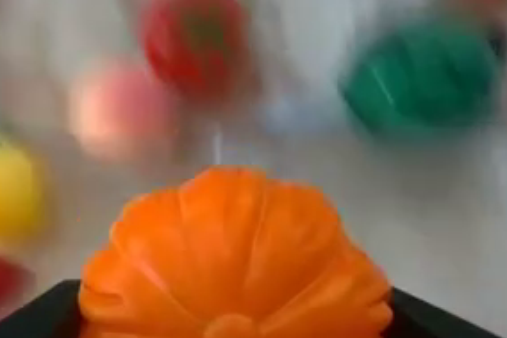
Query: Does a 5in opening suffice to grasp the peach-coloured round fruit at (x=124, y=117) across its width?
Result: yes
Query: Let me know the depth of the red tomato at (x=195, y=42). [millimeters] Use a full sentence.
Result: The distance between the lens and the red tomato at (x=195, y=42) is 283mm.
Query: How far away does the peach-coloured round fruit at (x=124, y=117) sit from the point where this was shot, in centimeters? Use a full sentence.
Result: The camera is separated from the peach-coloured round fruit at (x=124, y=117) by 27.6cm.
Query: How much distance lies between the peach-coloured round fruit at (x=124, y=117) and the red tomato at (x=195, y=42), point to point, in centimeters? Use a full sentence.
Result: Taking depth into account, the peach-coloured round fruit at (x=124, y=117) and the red tomato at (x=195, y=42) are 5.2cm apart.
